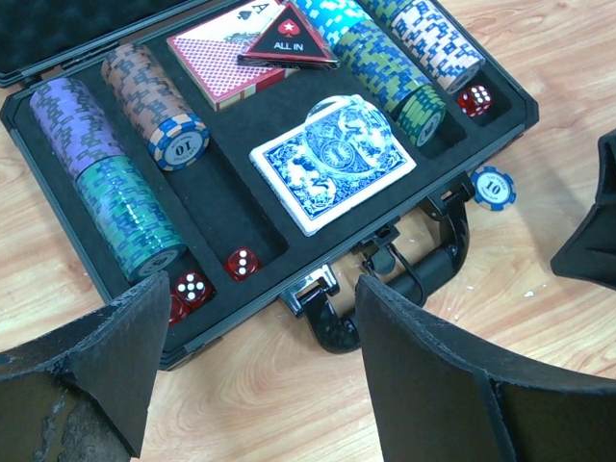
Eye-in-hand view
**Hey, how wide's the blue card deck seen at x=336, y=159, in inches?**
Looks like 2.5 in.

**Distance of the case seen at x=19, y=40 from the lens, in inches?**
Approximately 11.0 in.

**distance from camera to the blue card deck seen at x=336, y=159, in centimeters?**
The depth is 26.4 cm.

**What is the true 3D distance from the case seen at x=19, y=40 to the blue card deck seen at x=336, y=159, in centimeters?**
Roughly 22.9 cm.

